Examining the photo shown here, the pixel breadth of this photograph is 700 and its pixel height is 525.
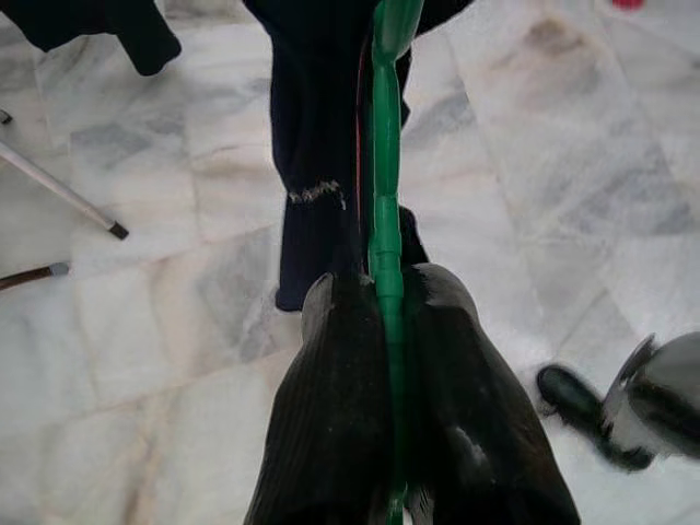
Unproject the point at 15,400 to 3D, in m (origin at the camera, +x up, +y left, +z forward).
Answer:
(-0.255, 0.621, 0.801)

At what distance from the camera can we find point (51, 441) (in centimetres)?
77.2

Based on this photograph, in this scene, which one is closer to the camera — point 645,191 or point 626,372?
point 626,372

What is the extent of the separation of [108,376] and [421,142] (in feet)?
2.429

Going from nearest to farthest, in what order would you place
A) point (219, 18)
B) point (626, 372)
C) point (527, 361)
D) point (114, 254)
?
1. point (626, 372)
2. point (527, 361)
3. point (114, 254)
4. point (219, 18)

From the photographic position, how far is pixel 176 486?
727mm

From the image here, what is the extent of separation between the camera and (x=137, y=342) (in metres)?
0.808

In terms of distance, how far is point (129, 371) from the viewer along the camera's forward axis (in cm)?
79.4

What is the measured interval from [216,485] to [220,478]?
0.040 feet

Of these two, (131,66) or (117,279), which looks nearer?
(117,279)

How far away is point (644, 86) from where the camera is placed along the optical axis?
887 mm

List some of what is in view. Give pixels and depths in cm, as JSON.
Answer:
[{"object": "marble floor", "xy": [613, 186], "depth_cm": 82.4}]

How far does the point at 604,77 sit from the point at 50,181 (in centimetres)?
108.5

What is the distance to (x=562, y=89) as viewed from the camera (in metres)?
0.898

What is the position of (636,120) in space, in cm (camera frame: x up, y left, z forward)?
(28.0, -55.8, 86.5)

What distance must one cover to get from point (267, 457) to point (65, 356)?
0.931 m

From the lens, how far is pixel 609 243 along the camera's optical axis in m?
0.788

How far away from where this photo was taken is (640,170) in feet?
2.725
